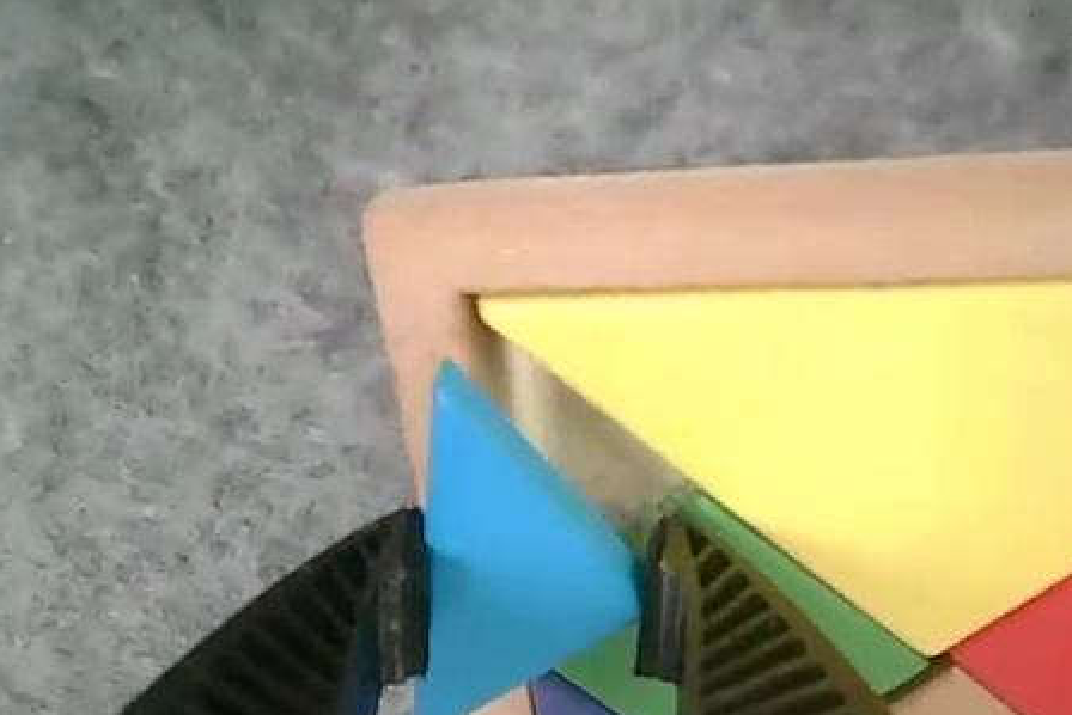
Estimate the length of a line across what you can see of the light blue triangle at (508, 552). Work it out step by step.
Physical size ≈ 2.4 cm
Endpoints: (428, 548), (634, 560)
Apparent size = √((634 − 428)² + (560 − 548)²) = 206 px
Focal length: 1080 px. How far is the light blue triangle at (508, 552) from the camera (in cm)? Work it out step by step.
Depth = focal length × physical size / apparent size = 1080 × 2.4 / 206 = 12.6 cm
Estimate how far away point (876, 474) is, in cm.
12.3
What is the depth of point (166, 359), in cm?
14.9
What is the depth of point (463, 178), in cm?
12.8
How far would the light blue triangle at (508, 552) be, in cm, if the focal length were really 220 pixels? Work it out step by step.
Depth = focal length × physical size / apparent size = 220 × 2.4 / 206 = 2.6 cm
